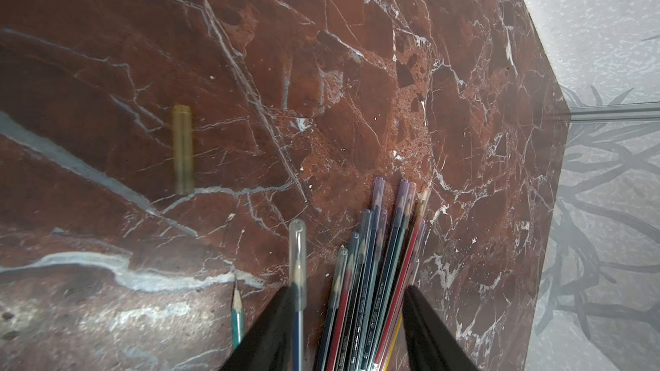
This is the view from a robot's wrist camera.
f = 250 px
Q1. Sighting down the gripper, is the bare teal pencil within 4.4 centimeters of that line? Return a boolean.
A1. False

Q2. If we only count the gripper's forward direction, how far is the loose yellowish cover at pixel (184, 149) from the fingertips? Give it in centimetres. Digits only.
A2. 6.5

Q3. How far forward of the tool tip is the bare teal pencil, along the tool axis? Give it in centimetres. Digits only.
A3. 4.2

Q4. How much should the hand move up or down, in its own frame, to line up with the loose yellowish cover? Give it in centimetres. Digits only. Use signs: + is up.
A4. 2.9

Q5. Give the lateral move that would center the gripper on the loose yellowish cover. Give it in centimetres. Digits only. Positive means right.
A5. -9.4

